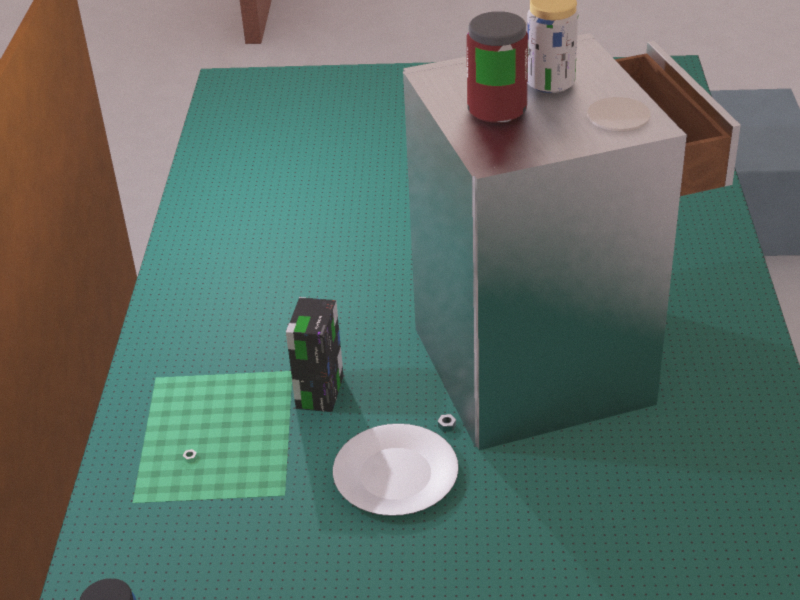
(1) I'd like to know how much farther the nut at column 447, row 420 is than the jar at column 497, row 66 from where the camera is.
a: 1.6 feet
b: 1.1 feet
Solution: b
(2) Give me the range from the camera to the plate at column 395, row 469.
a: 6.7 feet
b: 23.2 feet
c: 10.1 feet
d: 15.3 feet
Solution: a
(3) is the point at column 423, row 306 behind the point at column 461, row 547 depth-wise
a: No
b: Yes
Solution: b
(4) How far is the point at column 461, row 39 from me, looking through this camera?
a: 16.0 feet
b: 3.3 feet
c: 5.6 feet
d: 9.4 feet
Solution: a
(5) Distance from camera: which is greater, the point at column 250, row 362 or the point at column 486, row 104?
a: the point at column 250, row 362
b: the point at column 486, row 104
Solution: a
(6) What distance is the point at column 420, row 393 from the camera at?
a: 12.9 feet
b: 7.1 feet
Solution: b
(7) dist the jar at column 497, row 66 to the nut at column 447, row 420?
a: 0.9 feet
b: 3.1 feet
c: 1.3 feet
d: 2.0 feet
Solution: d
